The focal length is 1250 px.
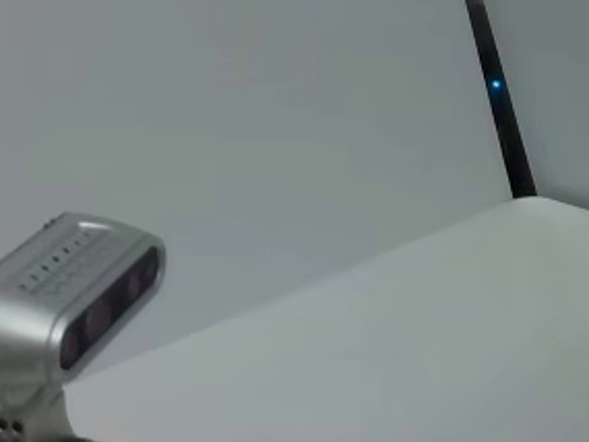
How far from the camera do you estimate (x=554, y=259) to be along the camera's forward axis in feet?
2.744

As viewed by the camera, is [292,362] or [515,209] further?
[515,209]

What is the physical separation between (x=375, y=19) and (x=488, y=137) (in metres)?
0.135

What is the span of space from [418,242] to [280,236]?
0.361 feet

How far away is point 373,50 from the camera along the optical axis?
35.86 inches

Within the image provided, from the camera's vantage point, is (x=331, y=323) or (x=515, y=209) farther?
(x=515, y=209)

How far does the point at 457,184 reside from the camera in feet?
3.151

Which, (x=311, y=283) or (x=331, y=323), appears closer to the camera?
(x=331, y=323)

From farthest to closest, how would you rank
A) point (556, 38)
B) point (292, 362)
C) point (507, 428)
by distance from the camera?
point (556, 38)
point (292, 362)
point (507, 428)

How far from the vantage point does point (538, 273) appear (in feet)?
2.694

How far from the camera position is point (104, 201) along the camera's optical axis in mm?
866

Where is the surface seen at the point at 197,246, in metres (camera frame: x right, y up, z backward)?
(-0.069, -0.018, -0.896)

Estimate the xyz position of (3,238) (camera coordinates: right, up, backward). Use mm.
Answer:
(-193, -11, -847)

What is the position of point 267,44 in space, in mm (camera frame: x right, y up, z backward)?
(-19, 125, -882)

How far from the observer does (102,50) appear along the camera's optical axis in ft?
2.763

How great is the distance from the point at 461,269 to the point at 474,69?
17.0 cm

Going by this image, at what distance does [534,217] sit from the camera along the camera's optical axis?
3.038 ft

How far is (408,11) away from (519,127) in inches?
5.55

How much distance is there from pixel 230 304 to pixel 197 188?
9.0 cm

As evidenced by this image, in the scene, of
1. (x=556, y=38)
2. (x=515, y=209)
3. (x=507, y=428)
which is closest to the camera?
(x=507, y=428)

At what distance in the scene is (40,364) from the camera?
414 mm

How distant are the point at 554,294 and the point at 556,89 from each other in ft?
0.615

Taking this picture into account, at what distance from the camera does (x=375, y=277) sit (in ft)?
2.964
